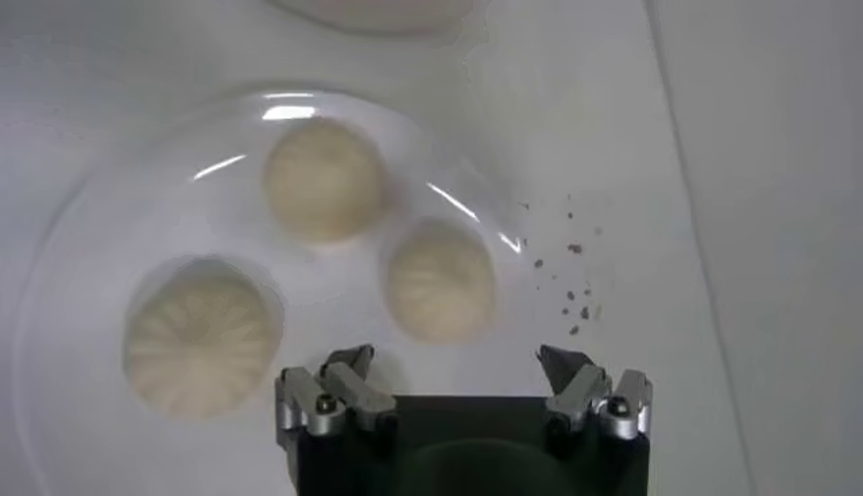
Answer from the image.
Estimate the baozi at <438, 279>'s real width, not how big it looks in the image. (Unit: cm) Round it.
About 8 cm.

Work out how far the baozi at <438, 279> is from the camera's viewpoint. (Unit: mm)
About 336 mm.

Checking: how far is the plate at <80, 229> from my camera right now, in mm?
About 253 mm.

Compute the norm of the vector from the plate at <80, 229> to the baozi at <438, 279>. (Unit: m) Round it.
About 0.22 m.

